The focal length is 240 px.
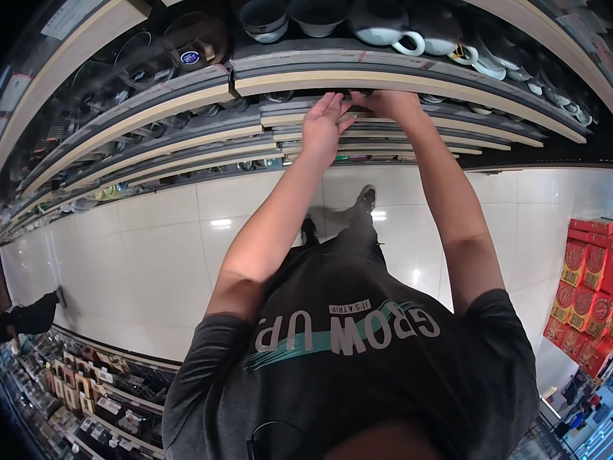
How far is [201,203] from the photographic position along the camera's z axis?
1.390 meters

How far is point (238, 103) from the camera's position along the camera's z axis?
454 millimetres

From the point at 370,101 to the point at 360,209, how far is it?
3.106ft

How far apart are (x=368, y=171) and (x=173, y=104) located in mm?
1163

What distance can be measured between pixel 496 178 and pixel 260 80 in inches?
71.78

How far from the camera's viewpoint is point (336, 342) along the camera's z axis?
0.236 m

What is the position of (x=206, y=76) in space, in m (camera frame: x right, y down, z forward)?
(-0.145, -0.217, 0.259)

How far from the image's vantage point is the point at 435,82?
25.8 centimetres

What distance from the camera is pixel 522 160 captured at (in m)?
0.705

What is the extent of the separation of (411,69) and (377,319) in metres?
0.362

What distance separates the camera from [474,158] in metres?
0.953

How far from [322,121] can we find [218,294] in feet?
1.007

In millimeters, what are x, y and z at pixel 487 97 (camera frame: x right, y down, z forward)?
(332, -258, 291)

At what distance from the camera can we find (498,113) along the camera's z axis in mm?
411

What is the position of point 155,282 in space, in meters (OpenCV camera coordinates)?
(-1.196, 0.394, 1.546)

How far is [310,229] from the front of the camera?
1.352 metres

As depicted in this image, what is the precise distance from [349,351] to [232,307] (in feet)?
0.500

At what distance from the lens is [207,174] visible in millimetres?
1225
